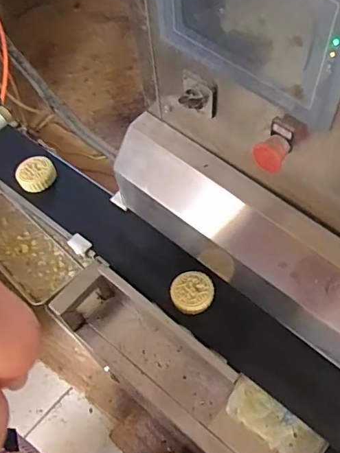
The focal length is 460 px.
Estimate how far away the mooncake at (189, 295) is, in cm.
77.5
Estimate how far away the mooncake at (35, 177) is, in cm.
88.5
